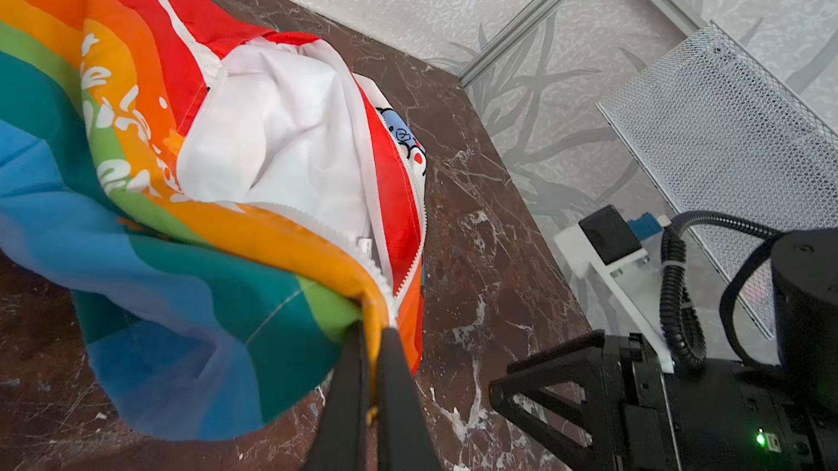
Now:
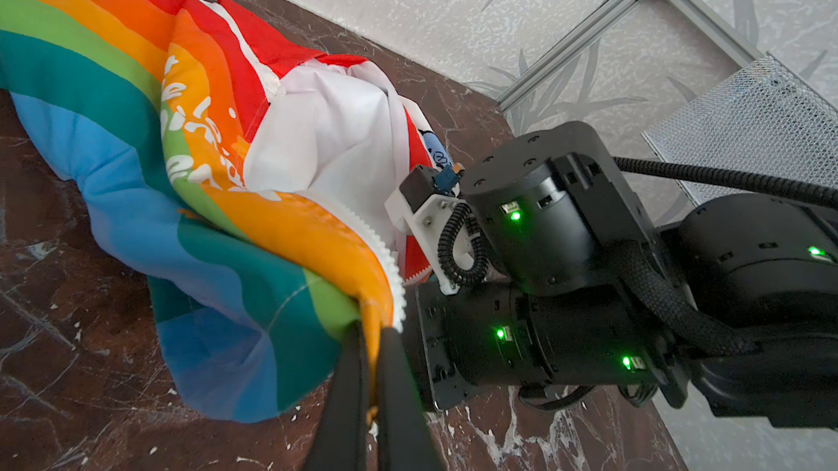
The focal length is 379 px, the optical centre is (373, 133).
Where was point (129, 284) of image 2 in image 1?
[44, 300]
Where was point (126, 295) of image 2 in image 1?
[40, 313]
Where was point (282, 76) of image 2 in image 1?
[222, 57]
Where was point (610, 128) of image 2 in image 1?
[567, 100]
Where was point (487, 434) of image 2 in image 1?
[452, 412]
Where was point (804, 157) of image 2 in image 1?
[742, 120]
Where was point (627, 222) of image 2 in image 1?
moved
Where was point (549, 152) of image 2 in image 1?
moved
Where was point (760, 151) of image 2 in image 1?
[704, 117]
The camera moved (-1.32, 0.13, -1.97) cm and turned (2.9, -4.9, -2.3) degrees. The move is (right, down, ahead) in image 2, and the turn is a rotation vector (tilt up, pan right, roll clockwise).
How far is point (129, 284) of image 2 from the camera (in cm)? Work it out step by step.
Match in image 1: (44, 300)
Lens distortion: small, but non-square pixels can throw off triangulation
Depth ≈ 24.0 cm
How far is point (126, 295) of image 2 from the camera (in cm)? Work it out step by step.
Match in image 1: (40, 313)
Lens distortion: small, but non-square pixels can throw off triangulation
Depth ≈ 23.6 cm
